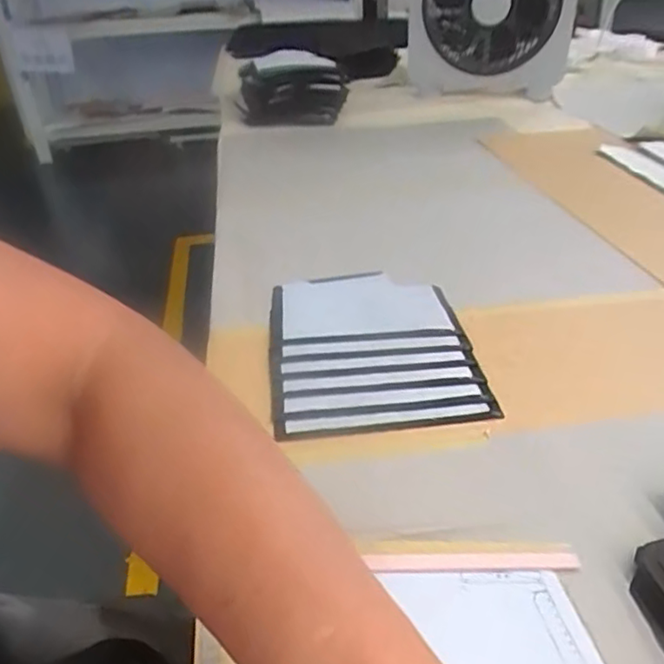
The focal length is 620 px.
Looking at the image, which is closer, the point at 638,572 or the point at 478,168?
the point at 638,572

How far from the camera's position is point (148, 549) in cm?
24.6

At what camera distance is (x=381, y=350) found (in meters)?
0.527

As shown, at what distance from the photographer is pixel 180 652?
17.74 inches

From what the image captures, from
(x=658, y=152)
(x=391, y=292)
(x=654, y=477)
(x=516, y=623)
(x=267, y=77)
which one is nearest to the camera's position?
(x=516, y=623)

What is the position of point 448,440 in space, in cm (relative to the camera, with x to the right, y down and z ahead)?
(8.5, 7.9, 44.9)

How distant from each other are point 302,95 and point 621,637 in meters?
1.069

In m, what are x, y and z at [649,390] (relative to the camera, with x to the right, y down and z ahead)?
(0.305, 0.056, 0.594)

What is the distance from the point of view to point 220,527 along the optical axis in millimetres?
225

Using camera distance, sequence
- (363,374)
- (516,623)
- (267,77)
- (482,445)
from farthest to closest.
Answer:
(267,77) > (363,374) > (482,445) > (516,623)

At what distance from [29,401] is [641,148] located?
96.0cm

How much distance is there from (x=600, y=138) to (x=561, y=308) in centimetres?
53.4

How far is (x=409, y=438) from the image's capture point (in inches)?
17.61

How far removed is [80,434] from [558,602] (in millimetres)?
257

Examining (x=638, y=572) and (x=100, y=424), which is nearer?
(x=100, y=424)

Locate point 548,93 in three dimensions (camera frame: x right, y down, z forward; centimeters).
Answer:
(41.8, -46.0, 119.2)

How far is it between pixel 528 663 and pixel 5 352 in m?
0.284

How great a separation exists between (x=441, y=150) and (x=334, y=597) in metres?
0.971

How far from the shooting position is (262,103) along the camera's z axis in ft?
3.953

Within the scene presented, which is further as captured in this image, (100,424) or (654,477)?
(654,477)

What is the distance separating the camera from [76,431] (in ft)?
0.850

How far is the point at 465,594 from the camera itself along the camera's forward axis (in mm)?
338

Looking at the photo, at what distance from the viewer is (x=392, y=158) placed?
46.98 inches
